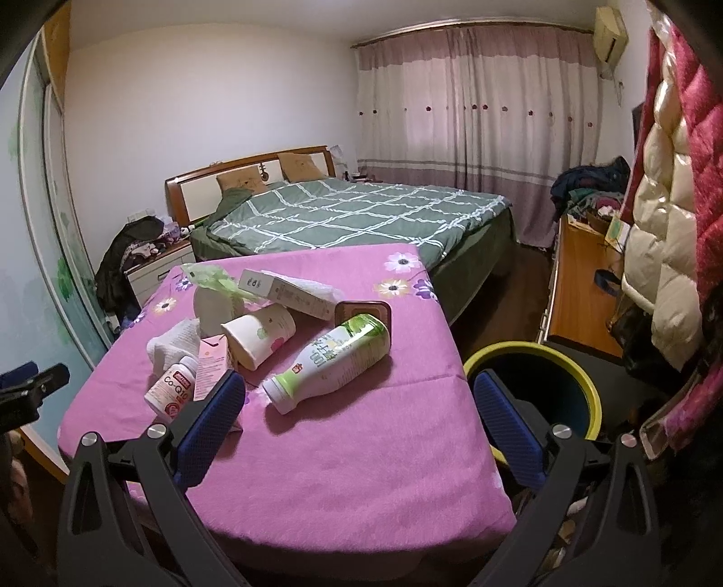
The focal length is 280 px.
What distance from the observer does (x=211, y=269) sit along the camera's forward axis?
0.384 meters

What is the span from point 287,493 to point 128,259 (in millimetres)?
2101

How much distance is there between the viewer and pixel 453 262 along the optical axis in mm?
1126

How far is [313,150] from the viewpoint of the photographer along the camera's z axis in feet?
9.390

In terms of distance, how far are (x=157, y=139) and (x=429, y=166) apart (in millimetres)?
2886

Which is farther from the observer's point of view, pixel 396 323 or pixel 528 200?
pixel 528 200

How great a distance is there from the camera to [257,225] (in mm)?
1647

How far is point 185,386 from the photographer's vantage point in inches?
10.62

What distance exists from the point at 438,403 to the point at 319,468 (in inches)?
5.54

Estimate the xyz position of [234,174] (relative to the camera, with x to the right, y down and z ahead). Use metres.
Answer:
(-1.138, -1.117, 2.199)

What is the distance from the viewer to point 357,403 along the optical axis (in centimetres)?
28.7

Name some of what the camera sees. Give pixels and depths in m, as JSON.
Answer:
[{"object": "yellow-rimmed bin", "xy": [538, 388], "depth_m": 0.393}, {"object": "drink bottle", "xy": [335, 361], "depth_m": 0.283}, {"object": "wooden desk", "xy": [583, 280], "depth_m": 0.797}]

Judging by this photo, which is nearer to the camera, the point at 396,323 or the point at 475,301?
the point at 396,323

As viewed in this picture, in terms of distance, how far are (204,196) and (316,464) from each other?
8.273 ft

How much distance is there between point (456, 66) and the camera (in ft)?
6.981

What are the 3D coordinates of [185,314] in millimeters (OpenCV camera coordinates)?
(-342, 36, 471)

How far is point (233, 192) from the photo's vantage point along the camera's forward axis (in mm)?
2092

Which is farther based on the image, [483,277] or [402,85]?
[402,85]
